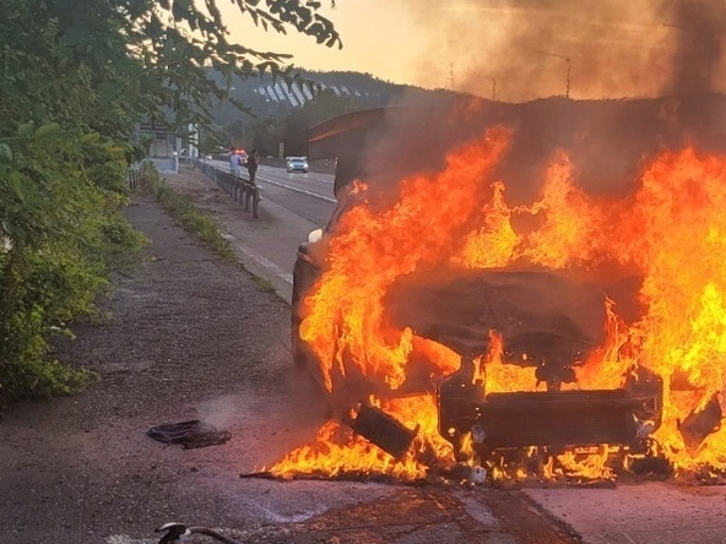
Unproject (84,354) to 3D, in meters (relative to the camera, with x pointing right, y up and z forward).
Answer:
(-2.35, -0.70, 10.41)

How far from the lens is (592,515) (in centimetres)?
544

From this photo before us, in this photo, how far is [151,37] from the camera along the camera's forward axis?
420cm

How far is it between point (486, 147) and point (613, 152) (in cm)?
105

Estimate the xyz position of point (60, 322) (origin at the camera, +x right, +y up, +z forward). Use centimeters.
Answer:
(-272, -46, 1115)

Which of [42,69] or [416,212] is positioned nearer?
[42,69]

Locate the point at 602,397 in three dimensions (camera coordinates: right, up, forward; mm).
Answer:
(1231, -648, 5930)

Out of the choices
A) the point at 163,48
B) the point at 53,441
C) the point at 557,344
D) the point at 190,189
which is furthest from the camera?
the point at 190,189

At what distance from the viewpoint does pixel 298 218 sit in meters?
32.4

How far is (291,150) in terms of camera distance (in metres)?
10.7

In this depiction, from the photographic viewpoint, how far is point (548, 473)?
607cm

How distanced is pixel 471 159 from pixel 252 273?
941cm

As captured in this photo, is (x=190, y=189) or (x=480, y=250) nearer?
(x=480, y=250)

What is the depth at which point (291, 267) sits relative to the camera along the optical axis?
18.5 metres

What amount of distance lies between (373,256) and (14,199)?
2.75 m

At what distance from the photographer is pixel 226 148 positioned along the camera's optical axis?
486cm

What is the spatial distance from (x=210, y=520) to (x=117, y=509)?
55 cm

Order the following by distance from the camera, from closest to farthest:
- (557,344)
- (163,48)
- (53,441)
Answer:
(163,48) < (557,344) < (53,441)

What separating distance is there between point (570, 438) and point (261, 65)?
2639 mm

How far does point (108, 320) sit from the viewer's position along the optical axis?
12.4 metres

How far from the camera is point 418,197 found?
25.0 ft

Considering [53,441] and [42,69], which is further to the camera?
[53,441]

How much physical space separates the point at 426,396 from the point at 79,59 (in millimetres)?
2897
